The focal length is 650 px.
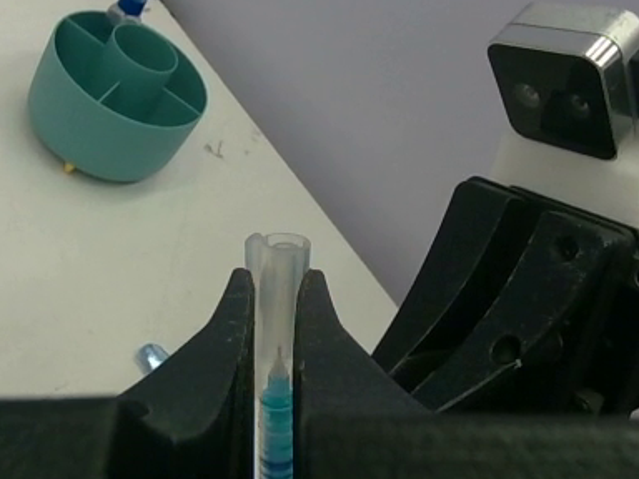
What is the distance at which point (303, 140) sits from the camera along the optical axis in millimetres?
845

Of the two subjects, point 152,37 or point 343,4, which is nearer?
point 152,37

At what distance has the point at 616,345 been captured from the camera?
7.63 inches

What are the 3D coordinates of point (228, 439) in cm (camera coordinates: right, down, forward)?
(-1.2, 2.7, 9.0)

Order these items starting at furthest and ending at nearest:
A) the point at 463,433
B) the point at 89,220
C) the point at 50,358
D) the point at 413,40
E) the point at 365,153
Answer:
the point at 365,153 → the point at 413,40 → the point at 89,220 → the point at 50,358 → the point at 463,433

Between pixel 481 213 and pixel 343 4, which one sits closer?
pixel 481 213

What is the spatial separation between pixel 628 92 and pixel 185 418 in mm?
163

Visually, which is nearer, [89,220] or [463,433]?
[463,433]

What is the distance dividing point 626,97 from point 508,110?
38mm

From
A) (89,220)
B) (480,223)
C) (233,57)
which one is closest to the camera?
(480,223)

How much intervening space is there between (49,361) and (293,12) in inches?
20.93

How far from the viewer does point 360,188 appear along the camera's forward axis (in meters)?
0.816

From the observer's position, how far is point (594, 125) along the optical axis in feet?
0.621

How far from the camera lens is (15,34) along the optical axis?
656 mm

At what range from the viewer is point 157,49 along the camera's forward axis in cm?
59.3

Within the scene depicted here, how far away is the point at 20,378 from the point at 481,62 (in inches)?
21.22

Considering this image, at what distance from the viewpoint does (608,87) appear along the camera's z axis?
0.178m

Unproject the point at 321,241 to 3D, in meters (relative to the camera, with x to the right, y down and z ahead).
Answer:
(0.003, 0.002, 0.757)

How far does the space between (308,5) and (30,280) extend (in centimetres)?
48.6

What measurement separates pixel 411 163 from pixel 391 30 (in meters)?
0.157

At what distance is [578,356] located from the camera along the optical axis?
0.187 meters

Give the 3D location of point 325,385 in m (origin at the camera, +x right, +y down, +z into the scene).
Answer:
(0.001, 0.019, 0.087)

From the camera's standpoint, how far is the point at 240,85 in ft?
2.898
